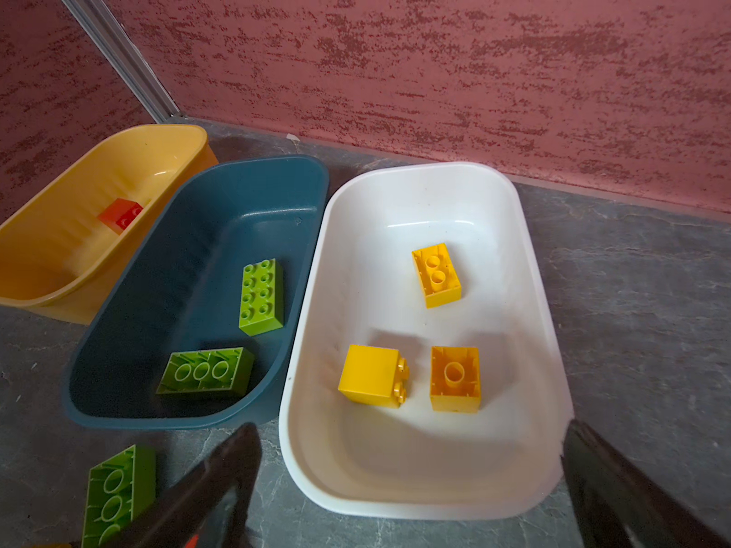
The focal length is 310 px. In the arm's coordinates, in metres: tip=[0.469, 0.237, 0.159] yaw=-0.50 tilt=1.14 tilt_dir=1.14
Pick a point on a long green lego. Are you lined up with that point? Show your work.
Long green lego: pixel (261, 314)
Where the gripper would land if it went straight down: (434, 486)
Gap right in the image ≈ -0.141 m
Gap up in the image ≈ 0.118 m
Image right, in the arm's axes = (cos(yaw), sin(yaw)) = (cos(-0.50), sin(-0.50)) = (0.878, -0.479)
Image up, in the arm's axes = (-sin(yaw), cos(yaw)) = (0.479, 0.878)
Move = gap right * image right + gap up * image up = -0.141 * (0.878, -0.479) + 0.118 * (0.479, 0.878) = (-0.067, 0.171) m
New position = tip + move = (0.469, 0.237) + (-0.067, 0.171) = (0.402, 0.408) m
Distance to move = sqrt((-0.067)^2 + 0.171^2) = 0.184 m
Lined up (within 0.02 m)? 0.184 >= 0.02, so no
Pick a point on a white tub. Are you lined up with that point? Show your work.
White tub: pixel (410, 461)
Where the gripper would land if it went straight down: (434, 486)
Gap right in the image ≈ -0.016 m
Gap up in the image ≈ 0.014 m
Image right, in the arm's axes = (cos(yaw), sin(yaw)) = (cos(-0.50), sin(-0.50)) = (0.878, -0.479)
Image up, in the arm's axes = (-sin(yaw), cos(yaw)) = (0.479, 0.878)
Move = gap right * image right + gap up * image up = -0.016 * (0.878, -0.479) + 0.014 * (0.479, 0.878) = (-0.007, 0.020) m
New position = tip + move = (0.469, 0.237) + (-0.007, 0.020) = (0.462, 0.257) m
Distance to move = sqrt((-0.007)^2 + 0.020^2) = 0.021 m
Lined up (within 0.02 m)? 0.021 >= 0.02, so no
